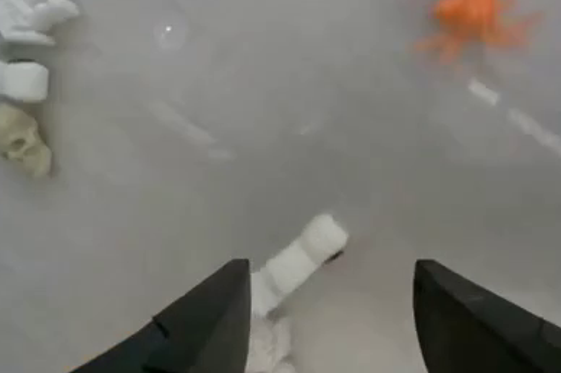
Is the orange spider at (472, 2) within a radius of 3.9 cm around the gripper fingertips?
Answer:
no
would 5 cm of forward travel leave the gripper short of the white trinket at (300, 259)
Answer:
no
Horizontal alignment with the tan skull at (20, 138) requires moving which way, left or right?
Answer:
left
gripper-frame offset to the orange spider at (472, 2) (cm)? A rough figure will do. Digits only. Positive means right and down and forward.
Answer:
4, -6, 4
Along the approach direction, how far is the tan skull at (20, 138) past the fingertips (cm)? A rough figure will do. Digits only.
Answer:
5
